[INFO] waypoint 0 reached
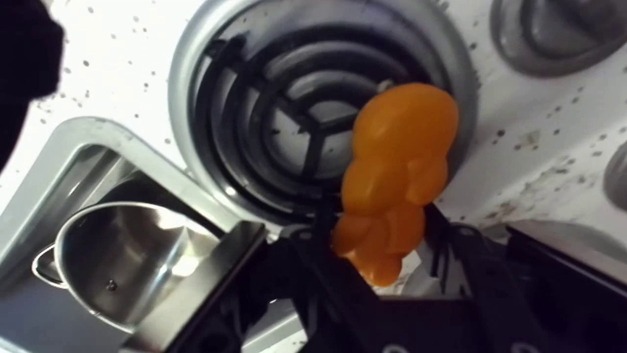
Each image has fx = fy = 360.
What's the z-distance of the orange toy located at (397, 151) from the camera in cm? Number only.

12.7

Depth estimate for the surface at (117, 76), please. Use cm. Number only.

18.2

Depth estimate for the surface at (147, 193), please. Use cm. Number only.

21.3

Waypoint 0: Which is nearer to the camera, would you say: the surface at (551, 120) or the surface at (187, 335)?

surface at (187, 335)

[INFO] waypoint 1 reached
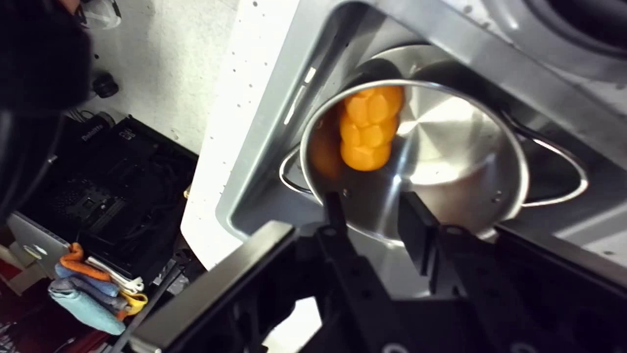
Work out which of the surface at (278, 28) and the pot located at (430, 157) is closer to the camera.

surface at (278, 28)

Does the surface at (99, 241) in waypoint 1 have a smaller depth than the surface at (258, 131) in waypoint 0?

Nope.

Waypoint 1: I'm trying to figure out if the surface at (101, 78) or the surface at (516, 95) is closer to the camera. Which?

surface at (516, 95)

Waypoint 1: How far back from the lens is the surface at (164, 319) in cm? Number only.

8.4

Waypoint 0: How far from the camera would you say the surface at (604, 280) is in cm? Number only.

9.6

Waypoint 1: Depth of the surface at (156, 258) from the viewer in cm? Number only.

107.8

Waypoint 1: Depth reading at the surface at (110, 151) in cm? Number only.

121.3

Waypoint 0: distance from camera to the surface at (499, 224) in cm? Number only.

19.8

